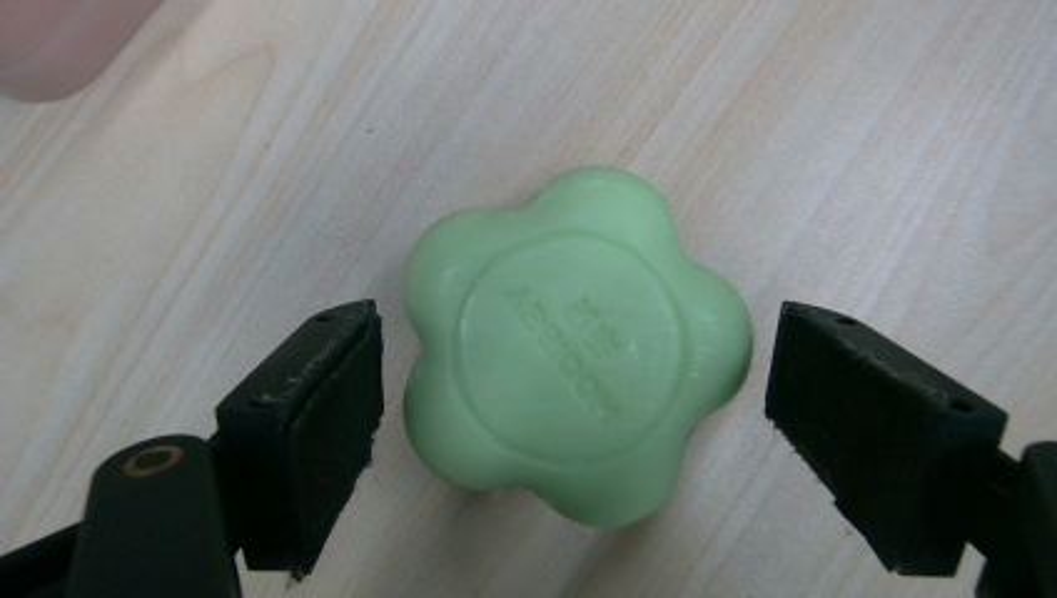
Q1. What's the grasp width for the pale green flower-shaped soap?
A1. It measures about 5.5cm.

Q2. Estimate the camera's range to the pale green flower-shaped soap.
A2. The depth is 8.8cm.

